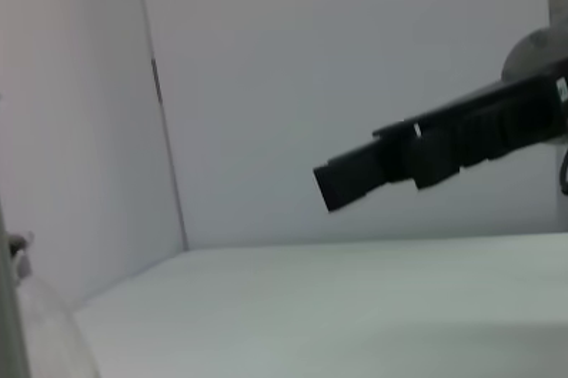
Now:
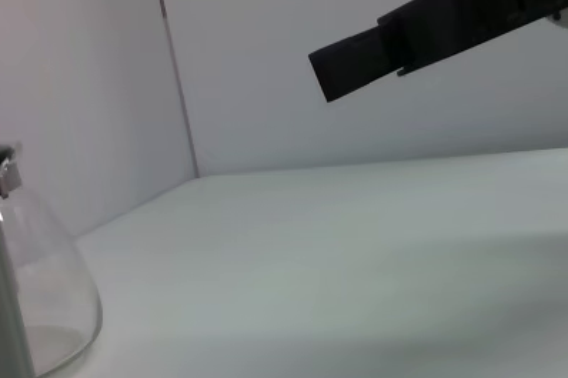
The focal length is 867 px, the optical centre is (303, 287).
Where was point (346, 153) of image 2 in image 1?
[331, 230]
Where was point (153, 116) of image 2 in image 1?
[147, 191]
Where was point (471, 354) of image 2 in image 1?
out of view
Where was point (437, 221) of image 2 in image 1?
[419, 305]
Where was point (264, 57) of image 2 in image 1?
[255, 139]
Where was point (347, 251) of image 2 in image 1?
[335, 333]
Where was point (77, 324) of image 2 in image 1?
out of view
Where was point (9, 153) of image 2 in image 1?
[23, 244]
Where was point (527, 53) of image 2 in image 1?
hidden
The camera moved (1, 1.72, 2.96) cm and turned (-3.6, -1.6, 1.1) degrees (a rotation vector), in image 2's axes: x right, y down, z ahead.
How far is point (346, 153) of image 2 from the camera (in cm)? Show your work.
In image 1: (331, 230)
Lens distortion: small
With the camera's turn undone = (331, 230) rotated by (3.6, 1.6, -1.1) degrees = (354, 174)
Disparity in y = 174 - 153 = 21 px
Pixels from centre = 174 - 287 = -113 px
Depth = (focal length * move down - pixels from centre * move ahead) / disparity = (867 * 1.72 - (-113) * 2.96) / 21 = (1491.24 - (-334.48)) / 21 = 1825.72 / 21 = 86.9 cm
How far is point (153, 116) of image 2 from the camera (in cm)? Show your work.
In image 1: (147, 191)
Lens distortion: small
With the camera's turn undone = (147, 191) rotated by (3.6, 1.6, -1.1) degrees = (168, 139)
Disparity in y = 139 - 116 = 23 px
Pixels from centre = 139 - 287 = -148 px
Depth = (focal length * move down - pixels from centre * move ahead) / disparity = (867 * 1.72 - (-148) * 2.96) / 23 = (1491.24 - (-438.08)) / 23 = 1929.32 / 23 = 83.9 cm
